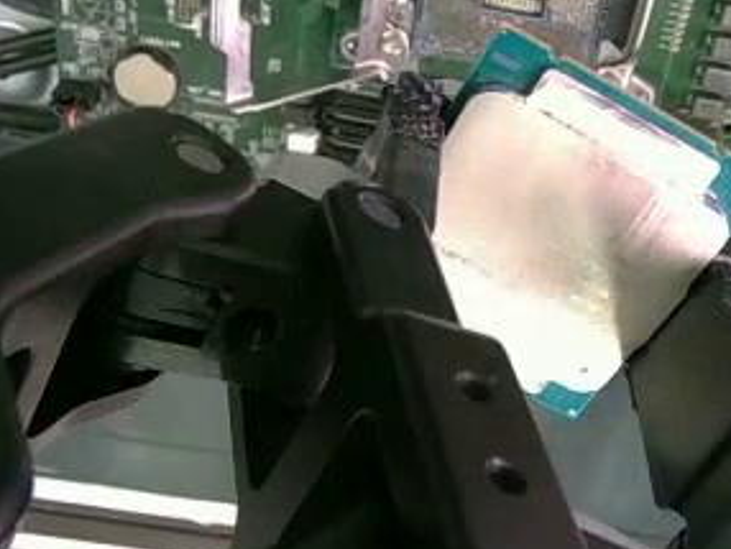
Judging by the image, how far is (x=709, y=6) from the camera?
30.7 centimetres

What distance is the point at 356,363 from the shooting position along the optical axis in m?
0.09

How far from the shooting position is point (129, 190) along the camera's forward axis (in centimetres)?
9.8

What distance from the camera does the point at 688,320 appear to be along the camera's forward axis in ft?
0.46

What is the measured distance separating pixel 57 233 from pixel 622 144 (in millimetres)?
77

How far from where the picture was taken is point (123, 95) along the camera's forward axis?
1.133 feet

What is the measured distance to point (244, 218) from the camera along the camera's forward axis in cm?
11.0

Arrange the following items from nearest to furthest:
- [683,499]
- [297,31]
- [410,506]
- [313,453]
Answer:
1. [410,506]
2. [313,453]
3. [683,499]
4. [297,31]

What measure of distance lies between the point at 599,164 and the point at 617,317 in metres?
0.02

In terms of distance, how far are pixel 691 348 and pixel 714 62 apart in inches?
8.14

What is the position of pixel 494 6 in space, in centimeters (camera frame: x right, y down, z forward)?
(4.0, -8.3, 31.4)

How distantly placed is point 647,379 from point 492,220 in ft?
0.11

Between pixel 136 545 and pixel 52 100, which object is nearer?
pixel 136 545

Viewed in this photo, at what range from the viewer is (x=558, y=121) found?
13.4cm

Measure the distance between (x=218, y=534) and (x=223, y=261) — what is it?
0.15 m

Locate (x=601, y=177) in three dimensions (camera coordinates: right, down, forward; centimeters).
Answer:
(3.2, -1.3, 13.6)

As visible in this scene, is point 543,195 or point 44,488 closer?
point 543,195

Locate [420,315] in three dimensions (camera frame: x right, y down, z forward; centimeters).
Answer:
(0.5, 0.4, 9.4)

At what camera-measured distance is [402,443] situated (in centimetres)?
8.1

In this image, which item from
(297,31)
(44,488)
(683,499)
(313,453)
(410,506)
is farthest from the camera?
(297,31)

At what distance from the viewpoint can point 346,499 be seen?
3.48 inches

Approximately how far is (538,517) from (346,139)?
0.28 m

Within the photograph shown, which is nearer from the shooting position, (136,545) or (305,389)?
(305,389)
